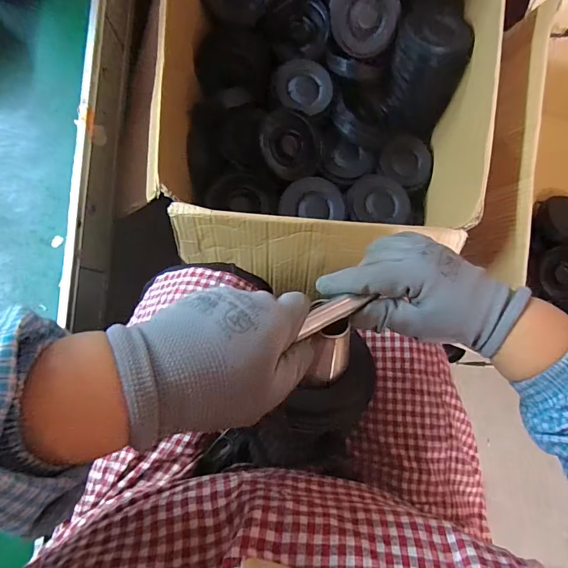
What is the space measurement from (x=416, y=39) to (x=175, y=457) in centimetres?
73.7

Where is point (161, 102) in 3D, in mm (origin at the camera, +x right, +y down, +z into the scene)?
(-167, -250, 546)

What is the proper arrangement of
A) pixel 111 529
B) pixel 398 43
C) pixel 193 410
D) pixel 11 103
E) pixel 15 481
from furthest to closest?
pixel 398 43 → pixel 11 103 → pixel 111 529 → pixel 193 410 → pixel 15 481

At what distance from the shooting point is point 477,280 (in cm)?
27.8

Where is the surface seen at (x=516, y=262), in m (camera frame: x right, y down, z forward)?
(0.353, -0.032, 0.556)

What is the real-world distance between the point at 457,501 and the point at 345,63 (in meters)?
0.72

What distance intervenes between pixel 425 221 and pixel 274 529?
65.4 cm

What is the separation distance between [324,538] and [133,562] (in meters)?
0.11

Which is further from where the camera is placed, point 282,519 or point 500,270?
point 500,270

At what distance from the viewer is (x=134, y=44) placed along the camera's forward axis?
71.0cm

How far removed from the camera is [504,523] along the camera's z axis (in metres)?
1.04

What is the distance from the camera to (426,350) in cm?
39.6

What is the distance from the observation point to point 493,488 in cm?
107.6

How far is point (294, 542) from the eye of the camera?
0.22 meters

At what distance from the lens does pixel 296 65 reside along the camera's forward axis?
74.1 cm

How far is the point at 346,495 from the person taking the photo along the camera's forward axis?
0.872 feet

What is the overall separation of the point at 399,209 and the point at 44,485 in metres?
0.66

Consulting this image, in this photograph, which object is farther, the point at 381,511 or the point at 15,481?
the point at 381,511

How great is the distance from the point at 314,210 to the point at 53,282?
0.41m

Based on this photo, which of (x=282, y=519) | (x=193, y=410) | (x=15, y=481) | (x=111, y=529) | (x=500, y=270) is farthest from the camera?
(x=500, y=270)

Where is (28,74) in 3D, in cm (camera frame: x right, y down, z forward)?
(-32.4, -26.8, 51.9)

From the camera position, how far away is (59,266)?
1.598 feet

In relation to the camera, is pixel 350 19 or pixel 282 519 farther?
pixel 350 19
